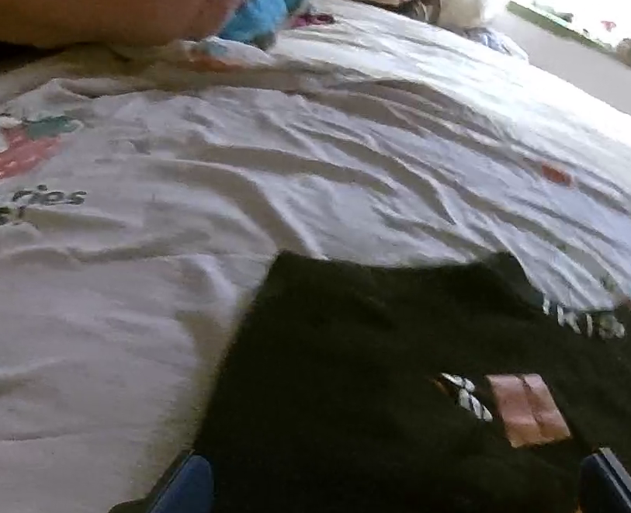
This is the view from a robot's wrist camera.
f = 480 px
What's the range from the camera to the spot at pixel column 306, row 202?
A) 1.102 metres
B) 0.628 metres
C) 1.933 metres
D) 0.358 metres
D) 0.358 metres
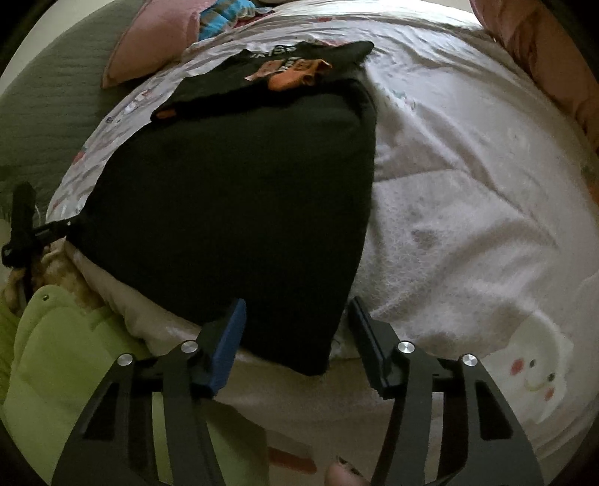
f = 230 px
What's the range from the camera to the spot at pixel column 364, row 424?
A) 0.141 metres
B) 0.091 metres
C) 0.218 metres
B) 0.091 metres
